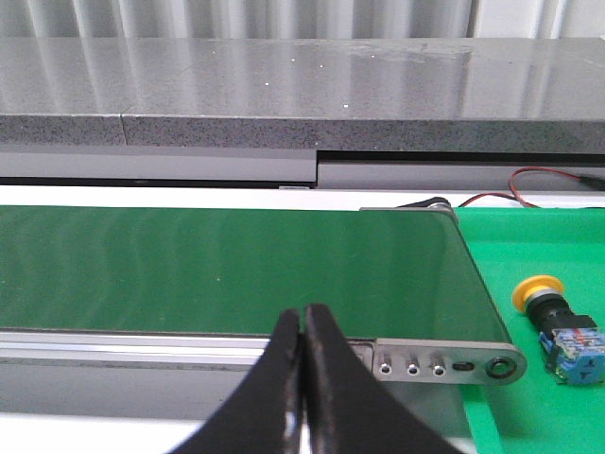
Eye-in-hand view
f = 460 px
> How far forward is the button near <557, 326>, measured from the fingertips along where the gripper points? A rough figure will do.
18 cm ahead.
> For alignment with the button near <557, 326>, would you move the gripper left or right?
Easy: right.
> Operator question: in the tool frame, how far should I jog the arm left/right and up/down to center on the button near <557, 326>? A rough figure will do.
You'd move 17 cm right and 11 cm down.
